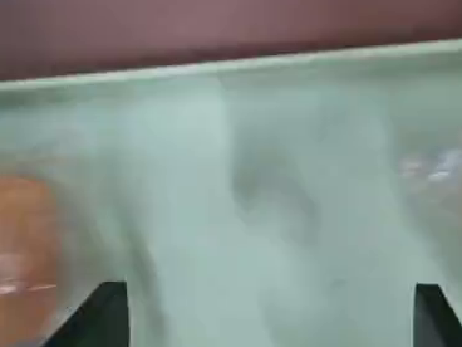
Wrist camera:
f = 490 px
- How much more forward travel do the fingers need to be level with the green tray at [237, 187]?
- 4.4 cm
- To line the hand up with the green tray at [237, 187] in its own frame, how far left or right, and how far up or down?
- Left by 1.7 cm; up by 2.3 cm
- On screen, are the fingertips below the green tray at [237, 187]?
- Yes
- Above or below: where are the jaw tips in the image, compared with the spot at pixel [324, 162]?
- Below
